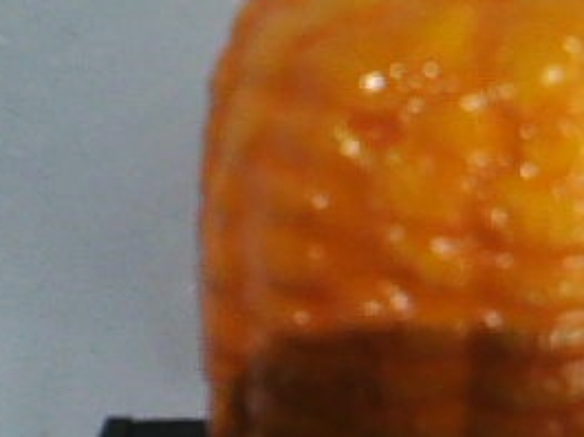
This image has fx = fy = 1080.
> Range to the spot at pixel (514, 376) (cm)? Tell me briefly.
Around 7.6 cm.
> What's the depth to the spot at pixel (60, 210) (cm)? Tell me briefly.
Maybe 13.9 cm.
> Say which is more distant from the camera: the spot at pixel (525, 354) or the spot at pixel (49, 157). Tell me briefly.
That would be the spot at pixel (49, 157).
